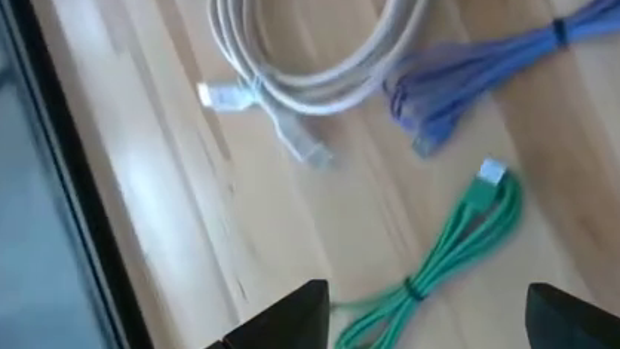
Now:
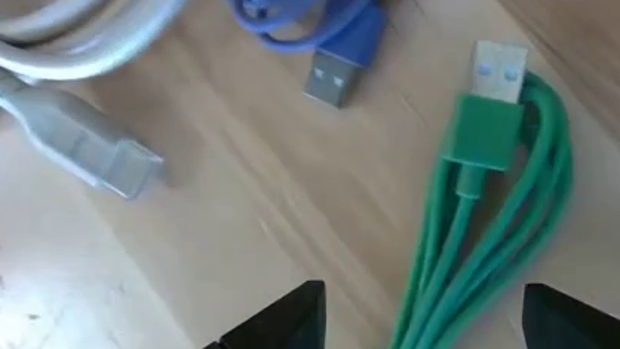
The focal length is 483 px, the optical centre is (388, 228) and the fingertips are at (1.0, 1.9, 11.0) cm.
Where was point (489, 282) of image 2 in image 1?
[466, 257]
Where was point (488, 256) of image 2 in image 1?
[468, 245]
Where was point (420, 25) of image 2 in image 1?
[469, 133]
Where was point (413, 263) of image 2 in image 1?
[437, 238]
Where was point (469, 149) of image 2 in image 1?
[471, 199]
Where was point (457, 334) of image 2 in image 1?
[446, 276]
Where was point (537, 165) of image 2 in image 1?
[498, 214]
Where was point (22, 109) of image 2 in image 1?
[277, 116]
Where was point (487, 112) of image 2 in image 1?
[482, 186]
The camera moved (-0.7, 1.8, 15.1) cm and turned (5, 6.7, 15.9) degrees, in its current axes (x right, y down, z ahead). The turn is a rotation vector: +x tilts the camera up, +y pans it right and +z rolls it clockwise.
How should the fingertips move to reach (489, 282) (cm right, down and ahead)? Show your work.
Same point in image 1: (466, 257)
Lens distortion: small
Without the rotation = (466, 257) rotated by (-5, -6.7, -15.9) degrees = (421, 284)
Disparity in x = 421 − 489 = -68 px
Pixels from centre = 421 − 388 = 33 px
Depth = (focal length × move right − pixels from centre × move ahead) ÷ disparity = (483 × (-0.7) − 33 × 15.1) ÷ (-68) = (-338.1 − 498.3) ÷ (-68) = -836.4 ÷ (-68) = 12.3 cm
Right of the camera = (x − centre x) × depth ÷ focal length = (489 − 388) × 12.3 ÷ 483 = 2.6 cm
Down from the camera = (y − centre y) × depth ÷ focal length = (282 − 228) × 12.3 ÷ 483 = 1.4 cm
From the fingertips = (right, down, depth) − fingertips = (2.6, 1.4, 12.3) − (1.0, 1.9, 11.0) = (1.6, -0.5, 1.3) cm
Between the fingers? maybe
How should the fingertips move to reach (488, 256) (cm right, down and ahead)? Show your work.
Same point in image 1: (468, 245)
Lens distortion: small
Without the rotation = (468, 245) rotated by (-5, -6.7, -15.9) degrees = (419, 272)
Disparity in x = 419 − 488 = -69 px
Pixels from centre = 419 − 388 = 31 px
Depth = (focal length × move right − pixels from centre × move ahead) ÷ disparity = (483 × (-0.7) − 31 × 15.1) ÷ (-69) = (-338.1 − 468.1) ÷ (-69) = -806.2 ÷ (-69) = 11.7 cm
Right of the camera = (x − centre x) × depth ÷ focal length = (488 − 388) × 11.7 ÷ 483 = 2.4 cm
Down from the camera = (y − centre y) × depth ÷ focal length = (256 − 228) × 11.7 ÷ 483 = 0.7 cm
From the fingertips = (right, down, depth) − fingertips = (2.4, 0.7, 11.7) − (1.0, 1.9, 11.0) = (1.4, -1.2, 0.7) cm
Between the fingers? maybe
